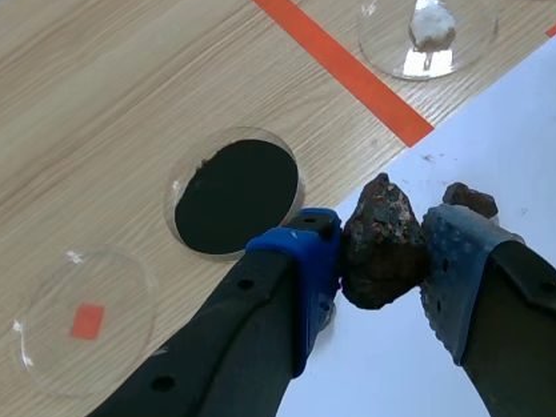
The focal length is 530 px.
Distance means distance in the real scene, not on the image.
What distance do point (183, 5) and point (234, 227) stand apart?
206mm

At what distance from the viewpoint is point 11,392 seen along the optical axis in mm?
316

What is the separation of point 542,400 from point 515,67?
27.4 centimetres

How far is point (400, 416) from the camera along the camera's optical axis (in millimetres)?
244

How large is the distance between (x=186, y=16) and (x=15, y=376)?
0.28 meters

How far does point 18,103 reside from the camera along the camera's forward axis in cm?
42.9

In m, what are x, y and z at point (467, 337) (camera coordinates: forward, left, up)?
(0.113, -0.042, -0.029)

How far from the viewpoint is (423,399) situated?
244mm

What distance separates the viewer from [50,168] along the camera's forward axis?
38.8cm

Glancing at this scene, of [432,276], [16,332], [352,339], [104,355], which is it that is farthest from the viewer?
[16,332]

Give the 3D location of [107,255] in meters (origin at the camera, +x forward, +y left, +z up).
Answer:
(0.340, 0.106, -0.030)

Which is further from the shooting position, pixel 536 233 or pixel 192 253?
pixel 192 253

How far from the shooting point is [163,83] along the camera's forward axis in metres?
0.39

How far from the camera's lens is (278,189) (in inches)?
12.53

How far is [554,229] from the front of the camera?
26.1 centimetres

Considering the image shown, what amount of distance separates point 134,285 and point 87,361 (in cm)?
5.0

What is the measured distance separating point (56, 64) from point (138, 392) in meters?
0.42

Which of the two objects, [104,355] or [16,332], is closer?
[104,355]

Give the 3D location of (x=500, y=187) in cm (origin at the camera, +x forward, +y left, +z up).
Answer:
(28.0, -12.3, 1.2)

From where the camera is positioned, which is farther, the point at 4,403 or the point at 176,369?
the point at 4,403

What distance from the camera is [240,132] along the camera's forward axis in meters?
0.35

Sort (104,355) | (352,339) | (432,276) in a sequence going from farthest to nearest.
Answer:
(104,355)
(352,339)
(432,276)

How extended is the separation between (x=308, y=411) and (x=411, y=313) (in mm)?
72
